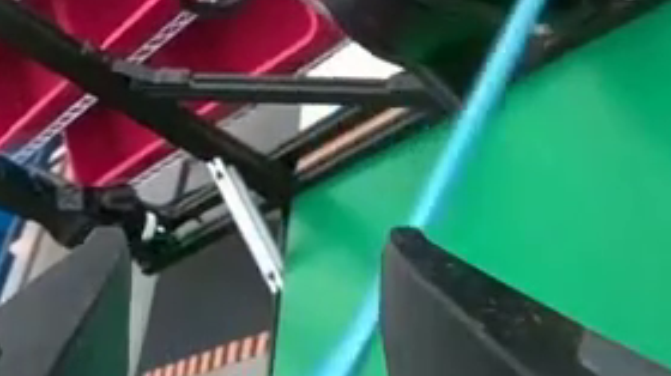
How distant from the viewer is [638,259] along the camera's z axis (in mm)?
562

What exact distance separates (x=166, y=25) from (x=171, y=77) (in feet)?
4.24

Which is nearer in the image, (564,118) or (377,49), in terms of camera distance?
(377,49)

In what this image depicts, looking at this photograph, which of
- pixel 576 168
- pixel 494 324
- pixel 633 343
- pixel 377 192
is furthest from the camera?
pixel 377 192

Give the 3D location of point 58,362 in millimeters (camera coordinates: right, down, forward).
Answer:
(-23, 15, 64)

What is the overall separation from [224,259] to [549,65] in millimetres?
2079

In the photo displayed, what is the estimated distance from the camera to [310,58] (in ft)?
6.39

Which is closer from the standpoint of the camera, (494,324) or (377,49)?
(494,324)

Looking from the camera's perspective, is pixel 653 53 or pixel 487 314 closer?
pixel 487 314

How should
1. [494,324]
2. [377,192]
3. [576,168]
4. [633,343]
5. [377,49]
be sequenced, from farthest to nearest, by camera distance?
[377,192]
[576,168]
[633,343]
[377,49]
[494,324]

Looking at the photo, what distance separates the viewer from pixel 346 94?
2.471ft

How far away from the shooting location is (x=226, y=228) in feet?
3.10

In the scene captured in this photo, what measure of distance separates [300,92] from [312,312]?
214mm

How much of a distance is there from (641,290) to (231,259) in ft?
7.08

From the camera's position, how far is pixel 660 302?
53.8 centimetres

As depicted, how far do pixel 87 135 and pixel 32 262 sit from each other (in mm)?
1486

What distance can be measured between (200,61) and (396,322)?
2.03 metres

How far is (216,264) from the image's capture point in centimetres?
269.5

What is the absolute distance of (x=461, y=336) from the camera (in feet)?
0.28

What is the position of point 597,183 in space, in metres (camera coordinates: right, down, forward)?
(0.186, -0.006, 0.613)

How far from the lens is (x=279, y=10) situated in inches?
75.61

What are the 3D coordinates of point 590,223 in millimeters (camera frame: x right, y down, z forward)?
(177, 24, 603)

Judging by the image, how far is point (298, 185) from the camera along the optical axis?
87.7 centimetres
